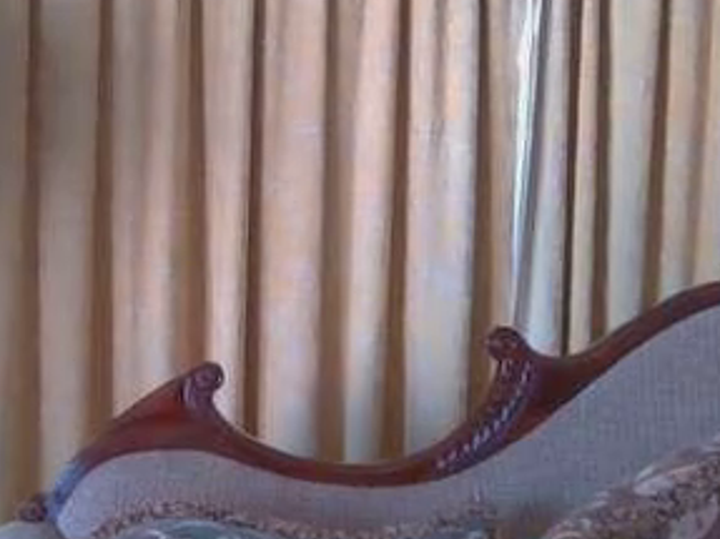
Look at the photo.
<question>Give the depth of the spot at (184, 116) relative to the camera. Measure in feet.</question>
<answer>7.7</answer>
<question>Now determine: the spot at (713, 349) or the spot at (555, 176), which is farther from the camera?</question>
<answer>spot at (555, 176)</answer>
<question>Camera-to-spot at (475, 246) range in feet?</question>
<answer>7.8</answer>
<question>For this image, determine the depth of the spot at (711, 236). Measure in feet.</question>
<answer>8.2</answer>
